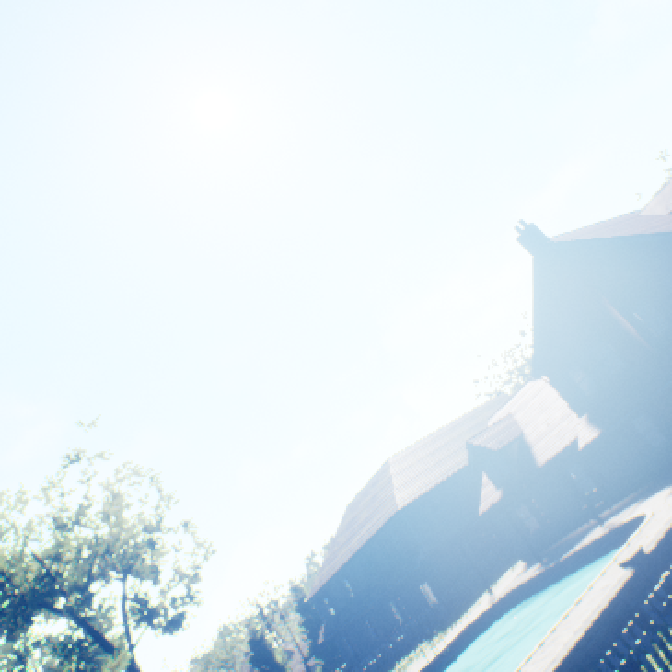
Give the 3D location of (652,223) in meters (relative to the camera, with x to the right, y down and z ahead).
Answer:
(14.74, -5.21, 25.25)

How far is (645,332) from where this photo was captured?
24353 millimetres

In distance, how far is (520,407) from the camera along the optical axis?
3629 centimetres

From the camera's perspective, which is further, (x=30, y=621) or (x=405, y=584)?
(x=405, y=584)

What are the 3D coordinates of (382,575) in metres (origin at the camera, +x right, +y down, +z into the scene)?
(3.90, 17.65, 46.85)

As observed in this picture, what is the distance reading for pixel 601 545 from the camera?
23.6m

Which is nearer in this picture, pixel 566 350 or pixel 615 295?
pixel 615 295

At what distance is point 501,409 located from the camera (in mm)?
38972

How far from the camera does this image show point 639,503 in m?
23.4

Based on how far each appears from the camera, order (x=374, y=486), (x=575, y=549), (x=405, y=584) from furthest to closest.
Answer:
(x=374, y=486)
(x=405, y=584)
(x=575, y=549)

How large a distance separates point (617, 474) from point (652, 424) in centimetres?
353

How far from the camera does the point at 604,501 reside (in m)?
28.0

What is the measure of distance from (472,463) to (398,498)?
10.5 metres

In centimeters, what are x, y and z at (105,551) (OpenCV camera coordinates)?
(-1299, 1218, 3820)

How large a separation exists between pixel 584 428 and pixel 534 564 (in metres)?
7.64

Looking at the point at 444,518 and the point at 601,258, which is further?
the point at 444,518

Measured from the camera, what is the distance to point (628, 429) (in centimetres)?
2646

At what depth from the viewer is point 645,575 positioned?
11.7m

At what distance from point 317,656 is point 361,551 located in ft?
63.8

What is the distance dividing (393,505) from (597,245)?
85.5ft

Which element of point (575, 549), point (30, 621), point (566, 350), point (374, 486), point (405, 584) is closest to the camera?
point (575, 549)

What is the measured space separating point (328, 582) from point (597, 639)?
153ft

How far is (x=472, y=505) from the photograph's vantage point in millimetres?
45009
